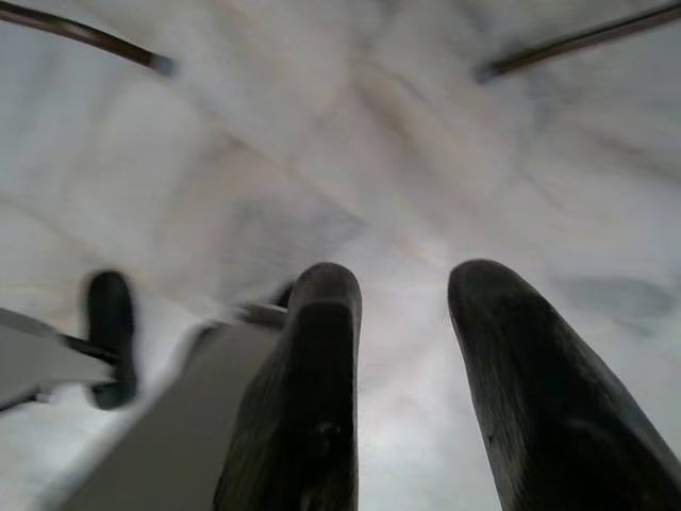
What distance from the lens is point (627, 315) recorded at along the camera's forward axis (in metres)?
0.646

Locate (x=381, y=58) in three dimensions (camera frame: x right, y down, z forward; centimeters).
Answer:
(5.7, -28.2, 62.6)

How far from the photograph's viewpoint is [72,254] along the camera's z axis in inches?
24.52

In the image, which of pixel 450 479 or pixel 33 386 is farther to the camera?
pixel 450 479

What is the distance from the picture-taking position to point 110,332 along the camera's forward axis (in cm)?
59.3

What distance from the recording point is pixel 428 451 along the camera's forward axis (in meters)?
0.641

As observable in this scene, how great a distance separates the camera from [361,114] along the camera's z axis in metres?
0.627

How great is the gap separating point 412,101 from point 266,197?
0.255m

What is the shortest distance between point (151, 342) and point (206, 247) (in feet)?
0.534

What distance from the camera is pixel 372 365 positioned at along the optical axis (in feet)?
2.085

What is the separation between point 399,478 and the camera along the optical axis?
642mm

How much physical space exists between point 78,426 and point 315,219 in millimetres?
468

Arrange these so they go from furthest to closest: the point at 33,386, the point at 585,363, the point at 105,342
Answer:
the point at 105,342 → the point at 33,386 → the point at 585,363

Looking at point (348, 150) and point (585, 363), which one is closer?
point (585, 363)

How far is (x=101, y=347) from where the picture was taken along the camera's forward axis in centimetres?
58.7

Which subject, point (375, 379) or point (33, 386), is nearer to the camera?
point (33, 386)

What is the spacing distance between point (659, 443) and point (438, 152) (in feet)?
1.982

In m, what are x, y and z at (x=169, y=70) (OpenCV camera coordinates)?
(-0.247, -0.259, 0.613)

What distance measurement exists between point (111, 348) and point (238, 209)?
0.857 ft

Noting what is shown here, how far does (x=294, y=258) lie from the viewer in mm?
631

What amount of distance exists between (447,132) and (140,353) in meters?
0.557

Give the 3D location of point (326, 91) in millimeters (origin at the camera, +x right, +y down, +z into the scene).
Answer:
(-23, -233, 624)

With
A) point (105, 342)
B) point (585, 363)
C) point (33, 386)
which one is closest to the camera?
point (585, 363)
